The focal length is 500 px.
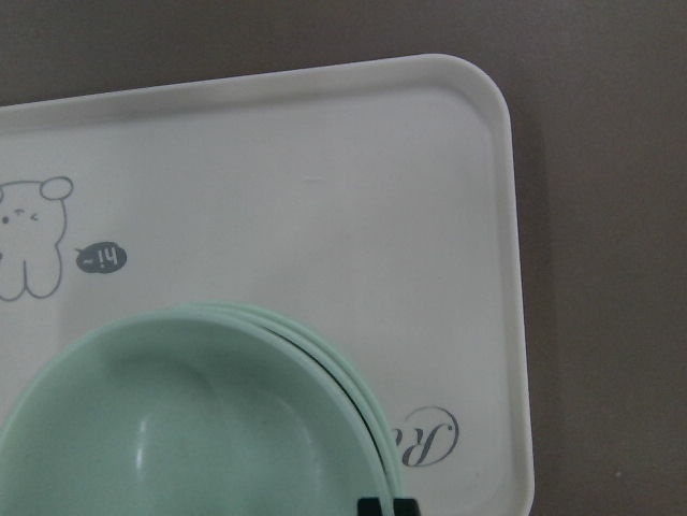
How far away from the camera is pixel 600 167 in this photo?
219 mm

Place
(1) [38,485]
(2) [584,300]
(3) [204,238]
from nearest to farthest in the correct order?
(1) [38,485] < (2) [584,300] < (3) [204,238]

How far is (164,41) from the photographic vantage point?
25.1 centimetres

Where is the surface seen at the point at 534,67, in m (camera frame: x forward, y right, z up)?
(0.224, 0.085, 0.085)

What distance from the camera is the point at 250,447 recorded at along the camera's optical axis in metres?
0.213

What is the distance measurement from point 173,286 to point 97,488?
0.304 feet

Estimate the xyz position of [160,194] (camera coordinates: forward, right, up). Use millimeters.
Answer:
(248, -92, 31)

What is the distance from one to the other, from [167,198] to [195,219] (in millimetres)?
18

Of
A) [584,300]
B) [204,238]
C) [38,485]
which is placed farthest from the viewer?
[204,238]

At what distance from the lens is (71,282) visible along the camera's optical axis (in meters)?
0.255

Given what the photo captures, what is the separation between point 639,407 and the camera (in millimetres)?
215

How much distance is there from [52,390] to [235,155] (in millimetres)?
129

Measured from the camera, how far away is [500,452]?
0.725 feet

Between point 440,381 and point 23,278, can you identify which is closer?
point 440,381

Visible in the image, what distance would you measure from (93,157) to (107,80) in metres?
0.041

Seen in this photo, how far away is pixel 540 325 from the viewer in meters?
0.222

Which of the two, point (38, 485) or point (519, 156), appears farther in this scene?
point (519, 156)

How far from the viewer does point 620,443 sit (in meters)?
0.215

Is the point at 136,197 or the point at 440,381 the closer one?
the point at 440,381

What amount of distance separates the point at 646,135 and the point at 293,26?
169 mm

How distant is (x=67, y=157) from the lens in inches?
10.11

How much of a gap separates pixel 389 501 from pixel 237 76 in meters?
0.204

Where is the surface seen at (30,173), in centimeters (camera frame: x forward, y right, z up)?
(26.0, -16.5, 4.3)
